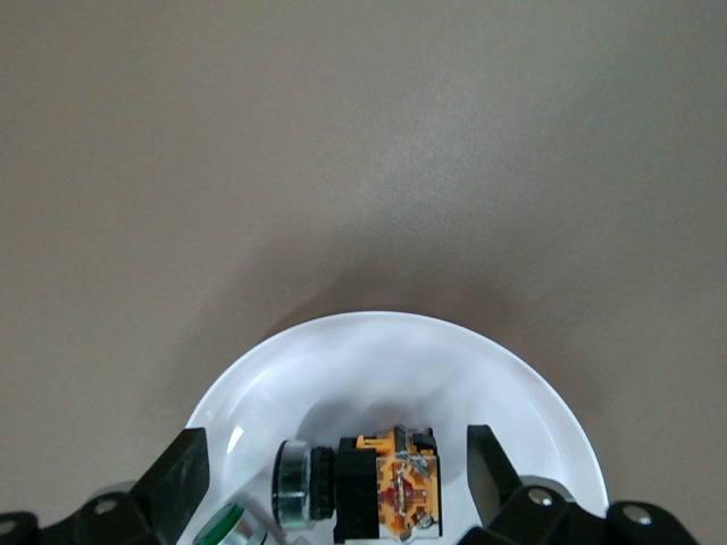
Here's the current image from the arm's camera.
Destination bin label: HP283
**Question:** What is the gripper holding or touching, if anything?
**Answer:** No object that can be seen; its fingers are open

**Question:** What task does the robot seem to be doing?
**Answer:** The gripper seems to be picking up or putting down a push-button switch part on a white plate.

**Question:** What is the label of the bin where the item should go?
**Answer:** The item should go in the bin labelled HP283.

**Question:** Checking: how far is the orange switch seen at x=382, y=483 from my camera right now (cm)?
**Answer:** 17.8 centimetres

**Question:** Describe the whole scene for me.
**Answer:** A white plate sits on a plain beige-grey surface, partly cut off by the bottom of the photo. On it are a part with a black and orange body and a round metallic rim, and a second, partly visible part with a green face. Two black gripper fingers reach in from the lower left and lower right.

